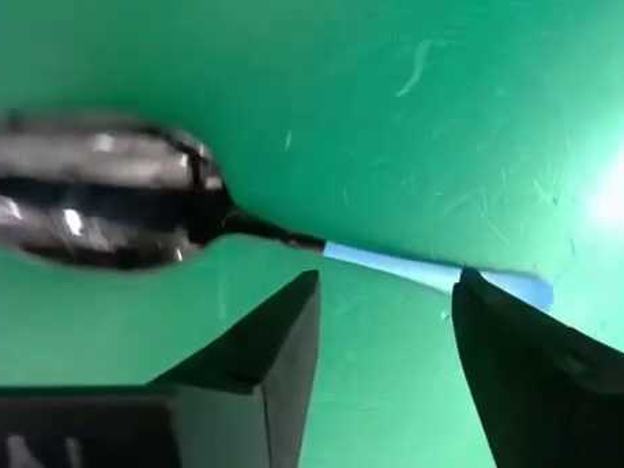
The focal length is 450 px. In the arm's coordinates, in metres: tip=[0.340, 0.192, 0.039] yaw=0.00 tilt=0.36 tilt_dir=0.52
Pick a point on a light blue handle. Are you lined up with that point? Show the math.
Light blue handle: pixel (436, 276)
Spot straight below the gripper: (346, 251)
Gap right in the image ~ 0.036 m
Gap up in the image ~ -0.013 m
Image right, in the arm's axes = (cos(yaw), sin(yaw)) = (cos(0.00), sin(0.00)) = (1.000, 0.000)
Image up, in the arm's axes = (-sin(yaw), cos(yaw)) = (0.000, 1.000)
Move = gap right * image right + gap up * image up = 0.036 * (1.000, 0.000) + (-0.013) * (0.000, 1.000) = (0.036, -0.013) m
New position = tip + move = (0.340, 0.192) + (0.036, -0.013) = (0.376, 0.179) m
Distance to move = sqrt(0.036**2 + (-0.013)**2) = 0.038 m
Lined up (within 0.02 m)? 0.038 >= 0.02, so no
